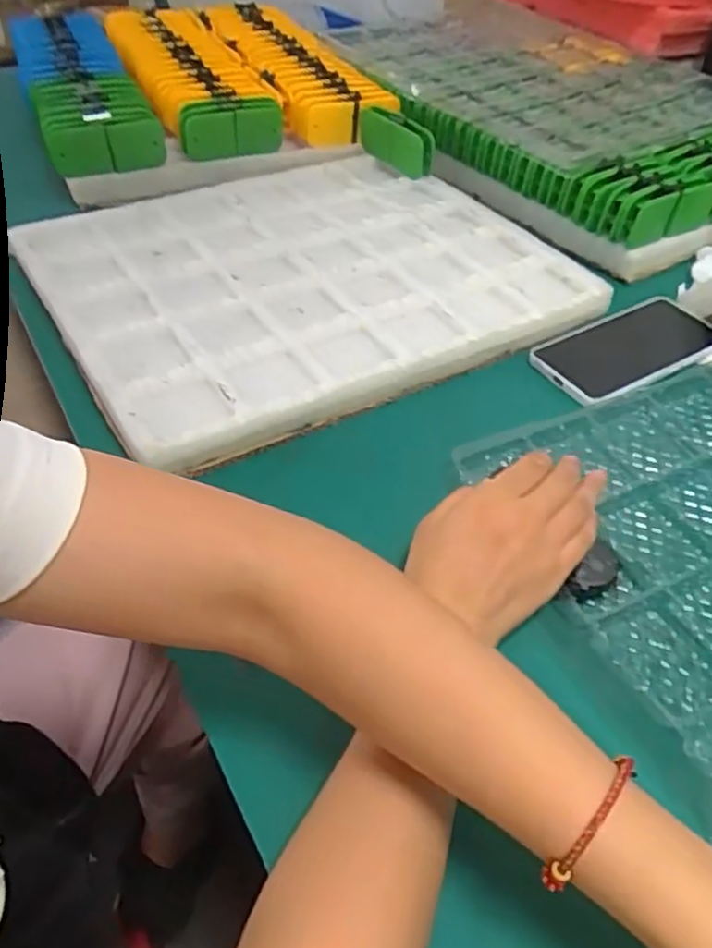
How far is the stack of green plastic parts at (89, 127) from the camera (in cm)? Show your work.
Edges: (38, 128), (162, 128)
Physical size ≈ 13.4 cm
Size in pixels = 162 - 38 = 124 px
Focal length ≈ 700 px
Distance = focal length * physical size / size in pixels = 700 * 13.4 / 124 = 75.6 cm
